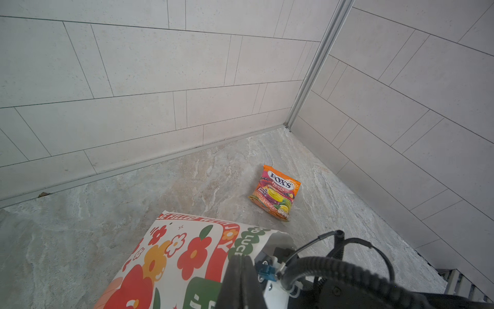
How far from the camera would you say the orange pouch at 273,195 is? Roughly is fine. around 52cm
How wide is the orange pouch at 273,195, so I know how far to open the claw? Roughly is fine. around 11cm
